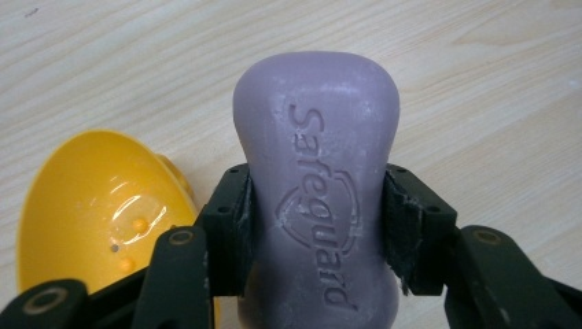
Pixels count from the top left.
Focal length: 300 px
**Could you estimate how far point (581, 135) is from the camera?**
About 0.220 m.

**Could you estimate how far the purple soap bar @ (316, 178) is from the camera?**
About 0.080 m.

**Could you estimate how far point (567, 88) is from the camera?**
About 0.225 m.

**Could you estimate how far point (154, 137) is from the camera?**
About 0.185 m.

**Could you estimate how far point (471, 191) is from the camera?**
About 0.204 m.

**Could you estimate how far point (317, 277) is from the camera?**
About 0.080 m.

